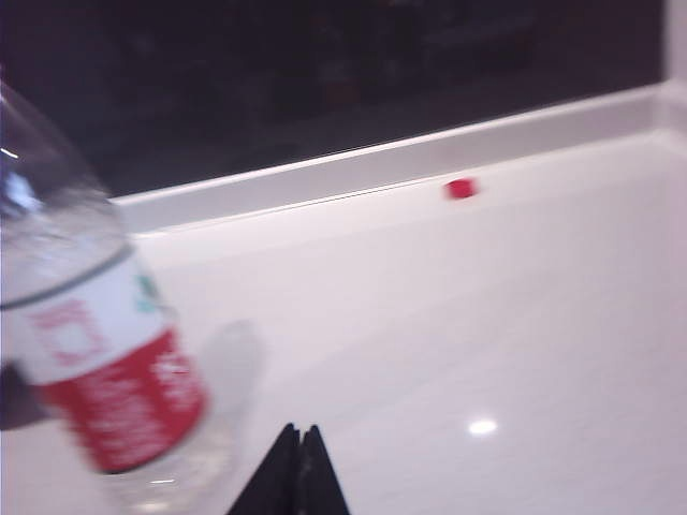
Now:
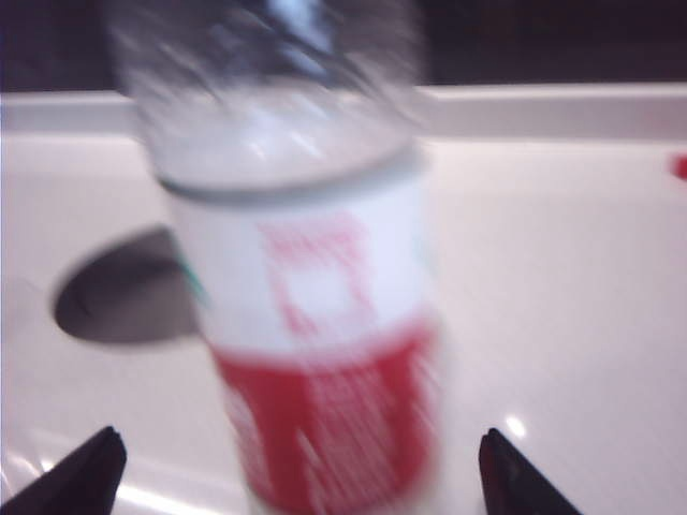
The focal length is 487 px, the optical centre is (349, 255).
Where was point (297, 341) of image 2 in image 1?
[69, 370]
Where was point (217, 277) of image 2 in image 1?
[15, 348]
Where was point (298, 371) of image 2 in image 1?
[77, 386]
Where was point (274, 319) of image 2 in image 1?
[51, 361]
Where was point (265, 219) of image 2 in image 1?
[26, 313]
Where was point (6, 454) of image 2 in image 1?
out of view
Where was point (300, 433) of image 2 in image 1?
[90, 422]
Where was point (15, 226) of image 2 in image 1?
out of view
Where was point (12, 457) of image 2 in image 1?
out of view
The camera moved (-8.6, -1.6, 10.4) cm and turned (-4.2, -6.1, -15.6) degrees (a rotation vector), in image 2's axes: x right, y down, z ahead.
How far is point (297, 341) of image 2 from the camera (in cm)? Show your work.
In image 1: (69, 370)
Lens distortion: small
Without the rotation = (69, 370) rotated by (4.2, 6.1, 15.6) degrees = (122, 261)
Disparity in x = 122 - 297 = -175 px
Pixels from centre = 122 - 349 = -227 px
Depth = (focal length × move right - pixels from centre × move ahead) / disparity = (487 × (-8.6) - (-227) × 10.4) / (-175) = (-4188.2 - (-2360.8)) / (-175) = -1827.4 / (-175) = 10.4 cm
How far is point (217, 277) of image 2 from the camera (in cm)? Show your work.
In image 1: (15, 348)
Lens distortion: small
Without the rotation = (15, 348) rotated by (4.2, 6.1, 15.6) degrees = (80, 227)
Disparity in x = 80 - 217 = -137 px
Pixels from centre = 80 - 349 = -269 px
Depth = (focal length × move right - pixels from centre × move ahead) / disparity = (487 × (-8.6) - (-269) × 10.4) / (-137) = (-4188.2 - (-2797.6)) / (-137) = -1390.6 / (-137) = 10.2 cm
